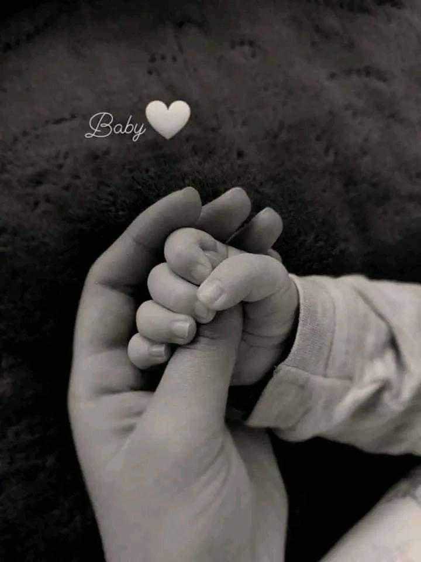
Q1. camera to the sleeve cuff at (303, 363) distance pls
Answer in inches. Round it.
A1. ~11 inches

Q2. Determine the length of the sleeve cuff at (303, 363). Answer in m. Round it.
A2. ~0.05 metres

